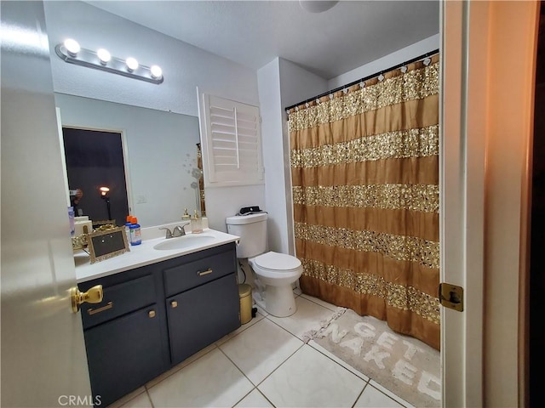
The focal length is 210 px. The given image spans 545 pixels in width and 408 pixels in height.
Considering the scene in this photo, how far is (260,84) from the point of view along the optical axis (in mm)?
2330

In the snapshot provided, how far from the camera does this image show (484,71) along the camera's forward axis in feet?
1.32

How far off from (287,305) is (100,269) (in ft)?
4.74

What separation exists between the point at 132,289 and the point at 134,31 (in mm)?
1901

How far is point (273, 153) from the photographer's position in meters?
2.31

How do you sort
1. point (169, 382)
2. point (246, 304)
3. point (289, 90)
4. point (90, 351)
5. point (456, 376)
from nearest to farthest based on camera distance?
point (456, 376), point (90, 351), point (169, 382), point (246, 304), point (289, 90)

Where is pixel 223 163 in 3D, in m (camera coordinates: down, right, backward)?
(-0.41, -0.49, -2.10)

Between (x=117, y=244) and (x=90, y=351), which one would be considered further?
(x=117, y=244)

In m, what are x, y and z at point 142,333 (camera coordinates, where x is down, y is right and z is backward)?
(0.76, -0.76, -1.23)

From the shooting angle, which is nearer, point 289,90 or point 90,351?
point 90,351

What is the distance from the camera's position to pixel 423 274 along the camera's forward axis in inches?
58.2

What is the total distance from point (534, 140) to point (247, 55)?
223cm

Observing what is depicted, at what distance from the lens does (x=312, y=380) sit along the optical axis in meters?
1.31

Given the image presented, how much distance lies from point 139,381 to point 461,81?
1.92m

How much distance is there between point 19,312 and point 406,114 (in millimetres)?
1923

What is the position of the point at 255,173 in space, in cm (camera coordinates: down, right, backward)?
(-34, -19, -236)

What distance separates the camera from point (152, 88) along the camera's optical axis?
1.72m

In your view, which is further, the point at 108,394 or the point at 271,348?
the point at 271,348

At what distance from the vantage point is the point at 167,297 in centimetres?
132

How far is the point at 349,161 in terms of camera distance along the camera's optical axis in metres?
1.80

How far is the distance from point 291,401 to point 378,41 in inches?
112

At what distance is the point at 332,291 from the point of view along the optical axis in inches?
80.4

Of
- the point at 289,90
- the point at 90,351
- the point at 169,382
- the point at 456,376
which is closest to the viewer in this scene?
the point at 456,376
